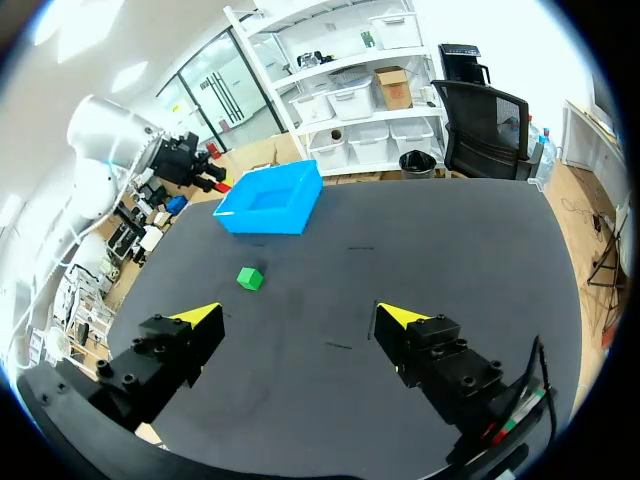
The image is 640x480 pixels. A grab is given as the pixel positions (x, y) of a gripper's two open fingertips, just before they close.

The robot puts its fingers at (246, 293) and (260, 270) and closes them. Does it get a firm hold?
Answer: Yes

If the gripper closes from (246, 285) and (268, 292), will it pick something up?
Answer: No

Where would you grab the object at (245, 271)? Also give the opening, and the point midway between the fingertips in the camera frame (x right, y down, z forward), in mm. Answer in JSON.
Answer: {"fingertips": [[245, 295], [257, 268]], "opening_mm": 57, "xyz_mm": [-102, 88, 371]}

